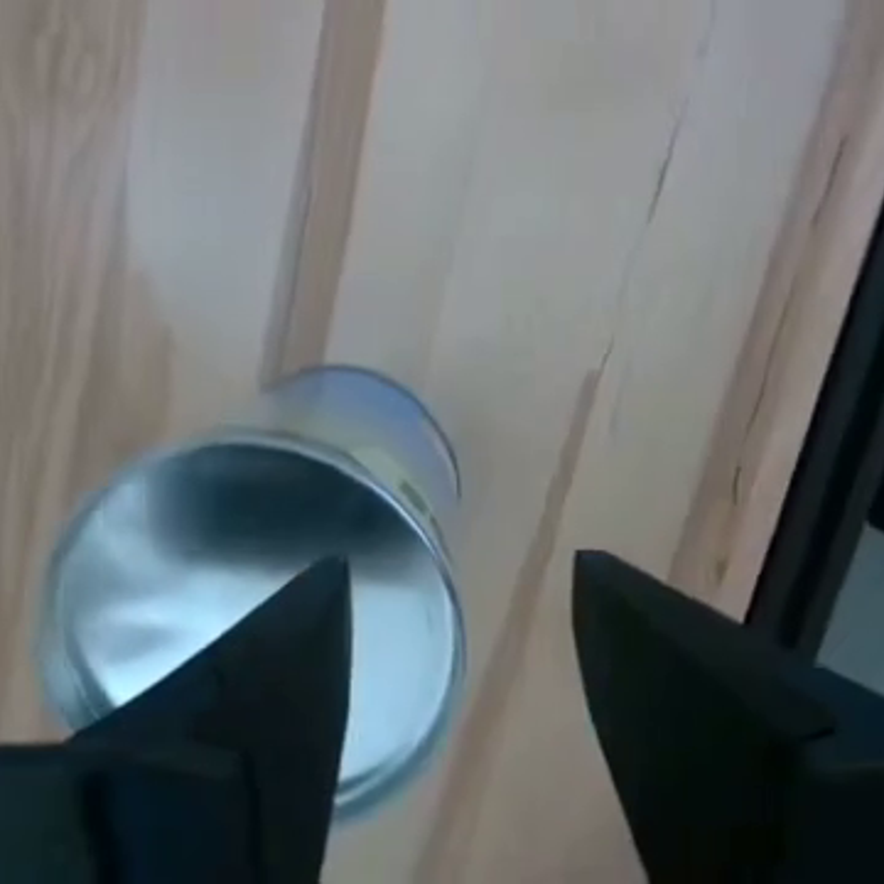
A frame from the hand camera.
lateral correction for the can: Left.
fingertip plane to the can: 0.8 centimetres.
